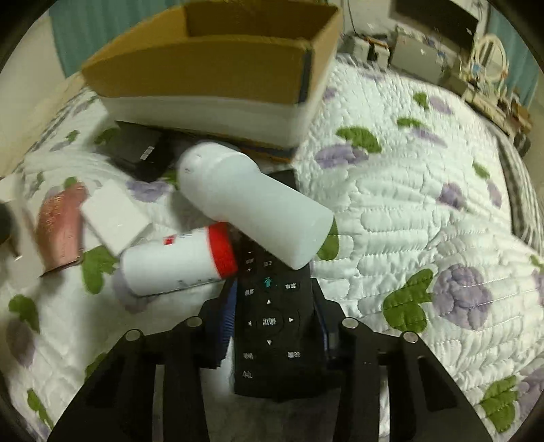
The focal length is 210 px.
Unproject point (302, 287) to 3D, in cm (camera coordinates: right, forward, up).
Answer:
(1.5, 10.0, -2.9)

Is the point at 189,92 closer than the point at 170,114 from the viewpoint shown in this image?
Yes

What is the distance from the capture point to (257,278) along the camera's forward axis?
10.7 cm

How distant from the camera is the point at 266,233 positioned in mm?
98

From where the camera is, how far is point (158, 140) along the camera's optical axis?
6.16 inches

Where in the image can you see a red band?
(222, 250)

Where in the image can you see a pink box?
[61, 227]

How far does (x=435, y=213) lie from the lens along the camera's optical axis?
0.407 ft

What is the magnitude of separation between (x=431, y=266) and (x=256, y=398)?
0.430 ft

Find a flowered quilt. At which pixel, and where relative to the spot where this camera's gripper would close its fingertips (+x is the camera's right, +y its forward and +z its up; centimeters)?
(424,221), offset (11.0, -0.7, 4.2)

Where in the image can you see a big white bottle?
(251, 201)

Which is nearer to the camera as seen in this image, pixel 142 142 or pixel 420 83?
pixel 142 142

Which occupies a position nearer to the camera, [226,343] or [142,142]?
[226,343]

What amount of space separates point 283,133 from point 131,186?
0.135m

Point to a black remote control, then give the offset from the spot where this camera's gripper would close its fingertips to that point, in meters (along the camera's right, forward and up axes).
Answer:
(272, 326), offset (-0.001, -0.038, -0.010)

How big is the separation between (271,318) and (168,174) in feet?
0.526

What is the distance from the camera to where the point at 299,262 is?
0.097 meters

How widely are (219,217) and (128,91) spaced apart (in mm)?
139

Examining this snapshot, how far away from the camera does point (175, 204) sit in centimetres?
15.4

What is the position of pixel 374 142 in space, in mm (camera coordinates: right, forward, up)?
(97, 168, 80)

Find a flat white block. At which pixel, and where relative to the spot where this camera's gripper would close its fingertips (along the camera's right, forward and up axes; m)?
(113, 214), offset (-0.113, -0.011, 0.047)

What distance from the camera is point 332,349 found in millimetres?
70

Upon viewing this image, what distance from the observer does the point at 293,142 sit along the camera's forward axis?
14.6 centimetres
